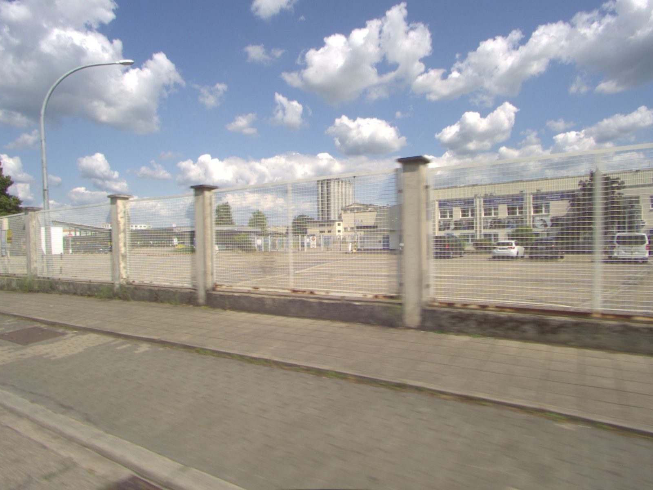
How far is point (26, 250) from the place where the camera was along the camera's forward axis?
12523 millimetres

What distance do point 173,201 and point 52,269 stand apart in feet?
18.6

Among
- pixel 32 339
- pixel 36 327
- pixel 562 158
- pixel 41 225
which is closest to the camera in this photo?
pixel 562 158

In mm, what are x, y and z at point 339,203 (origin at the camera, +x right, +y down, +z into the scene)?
(209, -638, 6493)

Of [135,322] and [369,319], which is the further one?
[135,322]

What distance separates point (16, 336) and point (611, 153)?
9.20 metres

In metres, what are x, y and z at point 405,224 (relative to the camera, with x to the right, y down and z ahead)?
(1.14, -0.29, 5.83)

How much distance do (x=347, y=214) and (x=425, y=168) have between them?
1.40m

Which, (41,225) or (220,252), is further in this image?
(41,225)

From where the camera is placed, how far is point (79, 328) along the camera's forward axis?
699cm

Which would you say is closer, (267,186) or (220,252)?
(267,186)

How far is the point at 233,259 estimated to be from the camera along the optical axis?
7737 mm

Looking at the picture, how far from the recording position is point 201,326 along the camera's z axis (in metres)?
6.57

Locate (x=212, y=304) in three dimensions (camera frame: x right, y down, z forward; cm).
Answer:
(-229, 115, 798)

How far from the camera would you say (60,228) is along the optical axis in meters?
13.4

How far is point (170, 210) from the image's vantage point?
8796mm

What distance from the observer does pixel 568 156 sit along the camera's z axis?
4.89 meters

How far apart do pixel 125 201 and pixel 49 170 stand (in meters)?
5.60

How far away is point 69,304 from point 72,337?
3.26 meters

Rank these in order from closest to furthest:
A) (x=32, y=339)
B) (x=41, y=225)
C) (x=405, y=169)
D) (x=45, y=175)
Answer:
1. (x=405, y=169)
2. (x=32, y=339)
3. (x=41, y=225)
4. (x=45, y=175)

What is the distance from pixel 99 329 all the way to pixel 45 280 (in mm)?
6620

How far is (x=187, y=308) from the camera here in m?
8.08

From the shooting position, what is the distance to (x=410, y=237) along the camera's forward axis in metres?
5.80
